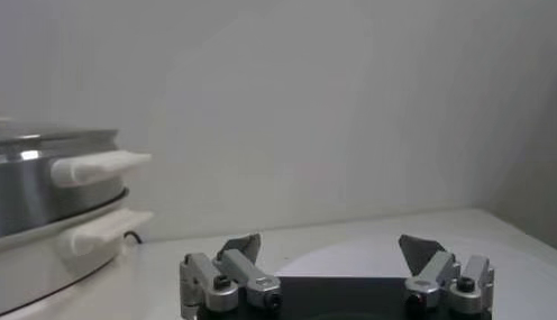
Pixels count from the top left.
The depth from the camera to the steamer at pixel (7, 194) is 29.4 cm.
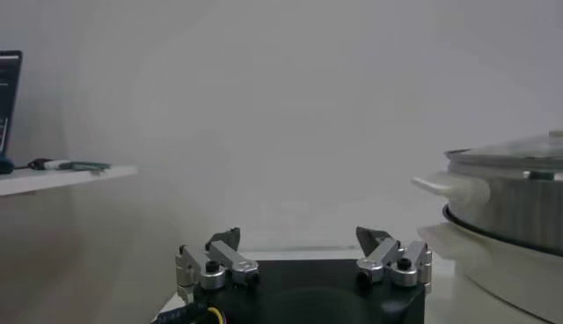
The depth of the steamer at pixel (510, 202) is 23.3 cm.
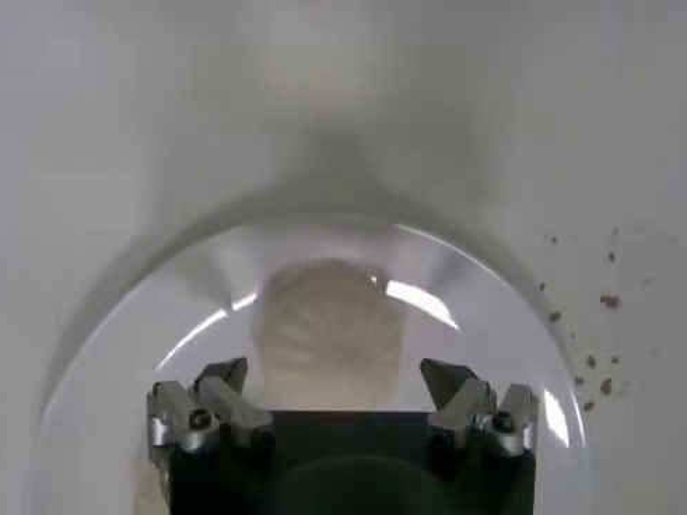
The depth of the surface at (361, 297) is 25.9 cm.
